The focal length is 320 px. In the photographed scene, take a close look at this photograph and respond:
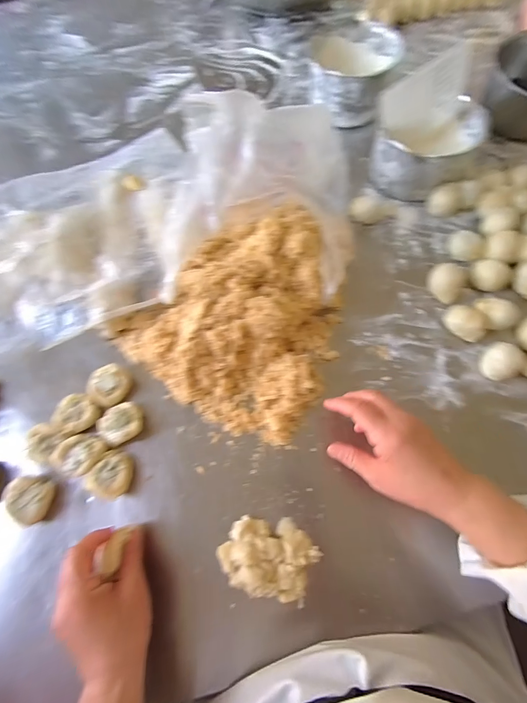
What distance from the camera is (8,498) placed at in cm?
36.6

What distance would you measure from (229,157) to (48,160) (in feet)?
1.43

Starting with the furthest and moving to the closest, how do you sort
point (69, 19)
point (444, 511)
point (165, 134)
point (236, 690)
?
1. point (69, 19)
2. point (165, 134)
3. point (236, 690)
4. point (444, 511)

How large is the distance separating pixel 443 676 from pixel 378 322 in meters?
0.37

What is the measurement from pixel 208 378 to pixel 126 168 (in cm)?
39.3

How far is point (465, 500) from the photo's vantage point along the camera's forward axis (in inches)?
10.56

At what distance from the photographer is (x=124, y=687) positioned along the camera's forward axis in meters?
0.27

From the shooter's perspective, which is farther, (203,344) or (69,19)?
(69,19)

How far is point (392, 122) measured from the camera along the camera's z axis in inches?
17.57

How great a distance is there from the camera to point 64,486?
1.279ft

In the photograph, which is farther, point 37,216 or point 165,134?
point 165,134

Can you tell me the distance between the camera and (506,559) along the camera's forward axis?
25.4 centimetres

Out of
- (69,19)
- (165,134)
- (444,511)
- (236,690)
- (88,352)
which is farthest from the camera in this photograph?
(69,19)

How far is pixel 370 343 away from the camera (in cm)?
43.9

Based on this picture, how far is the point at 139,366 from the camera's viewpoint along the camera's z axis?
0.43 m

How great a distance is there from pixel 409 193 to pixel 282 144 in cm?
21.7

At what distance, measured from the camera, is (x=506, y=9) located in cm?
69.0

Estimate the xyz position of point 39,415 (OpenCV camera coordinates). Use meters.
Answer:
(-0.307, 0.088, 0.432)

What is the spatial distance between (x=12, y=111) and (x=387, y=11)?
801mm

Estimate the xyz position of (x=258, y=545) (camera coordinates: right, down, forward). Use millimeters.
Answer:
(-5, 209, 341)

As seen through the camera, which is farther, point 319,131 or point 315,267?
point 319,131

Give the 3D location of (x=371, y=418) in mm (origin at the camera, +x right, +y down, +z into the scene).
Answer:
(107, 66, 311)

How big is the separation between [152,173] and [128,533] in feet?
1.71
